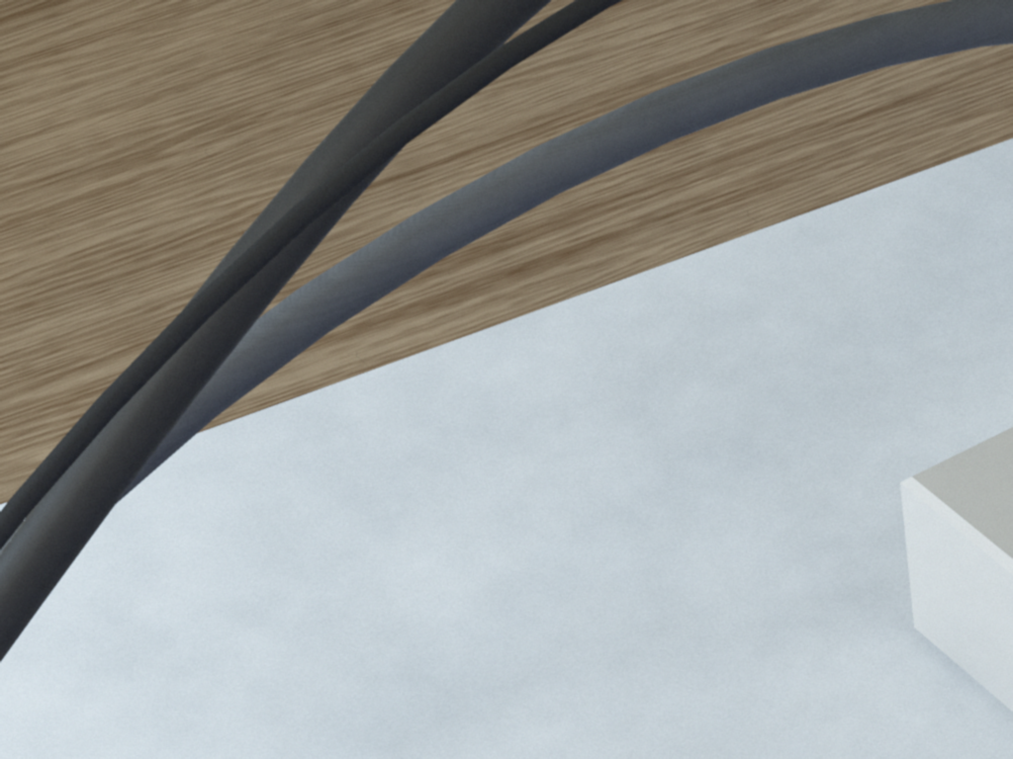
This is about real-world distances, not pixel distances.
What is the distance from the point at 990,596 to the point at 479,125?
1.504 metres

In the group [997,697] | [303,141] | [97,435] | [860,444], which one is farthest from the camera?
[303,141]

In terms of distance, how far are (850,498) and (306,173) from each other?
13.32 inches

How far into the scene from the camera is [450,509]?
1131 millimetres

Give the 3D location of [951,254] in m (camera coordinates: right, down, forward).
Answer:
(0.117, -0.033, 1.192)

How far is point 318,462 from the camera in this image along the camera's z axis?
3.787 feet

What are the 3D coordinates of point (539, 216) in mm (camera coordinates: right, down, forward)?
(18, -88, 2432)

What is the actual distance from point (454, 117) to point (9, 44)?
0.965ft

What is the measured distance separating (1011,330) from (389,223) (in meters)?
1.300

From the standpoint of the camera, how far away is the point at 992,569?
1019mm

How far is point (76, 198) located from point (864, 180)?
0.438 m

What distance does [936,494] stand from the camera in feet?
3.395

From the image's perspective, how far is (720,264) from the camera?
1.202 meters

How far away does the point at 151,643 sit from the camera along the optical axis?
1104 millimetres

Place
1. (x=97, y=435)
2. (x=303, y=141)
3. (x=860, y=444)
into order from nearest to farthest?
1. (x=97, y=435)
2. (x=860, y=444)
3. (x=303, y=141)

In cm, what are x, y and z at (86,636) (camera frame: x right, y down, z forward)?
(-10.3, 6.3, 110.9)

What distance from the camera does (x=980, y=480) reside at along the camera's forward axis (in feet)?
3.401

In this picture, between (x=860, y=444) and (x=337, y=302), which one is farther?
(x=860, y=444)

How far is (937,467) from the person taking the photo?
3.420 ft

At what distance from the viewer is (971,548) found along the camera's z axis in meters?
1.024

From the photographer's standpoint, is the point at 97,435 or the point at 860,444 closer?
the point at 97,435

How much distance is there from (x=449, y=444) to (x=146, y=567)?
8.5cm

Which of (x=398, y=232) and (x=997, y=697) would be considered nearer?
(x=398, y=232)
